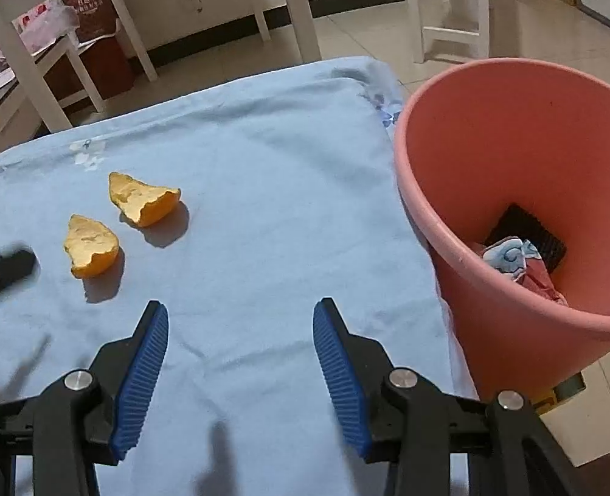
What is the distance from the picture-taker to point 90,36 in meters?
1.335

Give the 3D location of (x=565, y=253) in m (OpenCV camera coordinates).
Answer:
(0.271, 0.012, 0.319)

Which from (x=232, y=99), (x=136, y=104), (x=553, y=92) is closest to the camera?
(x=553, y=92)

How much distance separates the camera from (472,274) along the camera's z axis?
0.485ft

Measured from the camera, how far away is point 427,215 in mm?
167

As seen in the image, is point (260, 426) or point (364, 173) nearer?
point (260, 426)

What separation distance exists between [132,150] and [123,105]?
4.839 feet

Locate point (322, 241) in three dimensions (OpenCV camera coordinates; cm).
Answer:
(1.0, -0.4, 20.7)

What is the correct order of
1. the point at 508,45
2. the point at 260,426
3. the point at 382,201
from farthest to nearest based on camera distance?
the point at 508,45 → the point at 382,201 → the point at 260,426

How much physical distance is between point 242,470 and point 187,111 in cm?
30.1

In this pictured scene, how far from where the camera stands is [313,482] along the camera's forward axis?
13.0 centimetres

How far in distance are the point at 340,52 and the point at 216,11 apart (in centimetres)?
70.2

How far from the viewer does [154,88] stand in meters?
1.530

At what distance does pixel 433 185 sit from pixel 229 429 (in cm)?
20.3

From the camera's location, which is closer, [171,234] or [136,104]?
[171,234]

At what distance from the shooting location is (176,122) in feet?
1.030

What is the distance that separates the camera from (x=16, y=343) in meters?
0.198

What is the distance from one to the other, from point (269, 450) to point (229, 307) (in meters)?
0.079

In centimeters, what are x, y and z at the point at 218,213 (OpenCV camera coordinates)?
(-5.7, -2.2, 24.0)

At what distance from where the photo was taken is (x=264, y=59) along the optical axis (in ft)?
4.827

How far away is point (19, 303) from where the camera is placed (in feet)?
0.722

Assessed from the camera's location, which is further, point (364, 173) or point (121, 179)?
point (121, 179)

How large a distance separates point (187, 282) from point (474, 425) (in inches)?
6.86
